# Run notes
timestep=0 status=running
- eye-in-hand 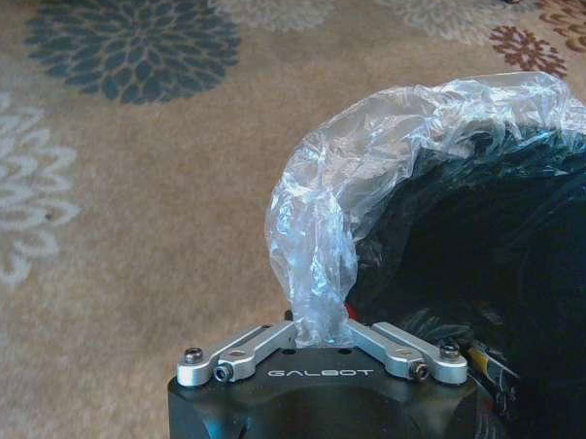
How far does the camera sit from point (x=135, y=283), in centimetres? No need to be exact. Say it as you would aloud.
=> forty-eight centimetres
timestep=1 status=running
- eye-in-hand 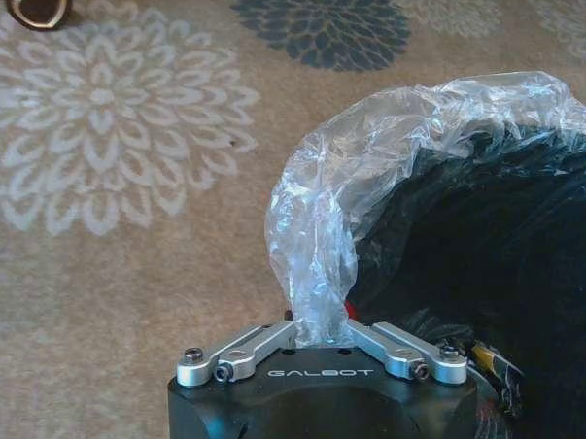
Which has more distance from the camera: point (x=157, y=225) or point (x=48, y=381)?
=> point (x=157, y=225)
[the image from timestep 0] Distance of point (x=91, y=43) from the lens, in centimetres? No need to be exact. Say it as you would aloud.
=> sixty-nine centimetres
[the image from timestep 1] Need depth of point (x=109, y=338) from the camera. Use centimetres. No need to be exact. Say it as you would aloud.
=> thirty-nine centimetres
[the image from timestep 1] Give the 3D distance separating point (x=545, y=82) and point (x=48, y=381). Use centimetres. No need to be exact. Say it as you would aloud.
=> forty-six centimetres
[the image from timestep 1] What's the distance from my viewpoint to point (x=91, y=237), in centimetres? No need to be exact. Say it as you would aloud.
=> forty-four centimetres
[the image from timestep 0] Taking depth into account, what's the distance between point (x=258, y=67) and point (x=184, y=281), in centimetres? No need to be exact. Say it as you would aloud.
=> forty-six centimetres
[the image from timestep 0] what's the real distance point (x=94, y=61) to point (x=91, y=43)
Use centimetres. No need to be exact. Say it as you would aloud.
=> five centimetres
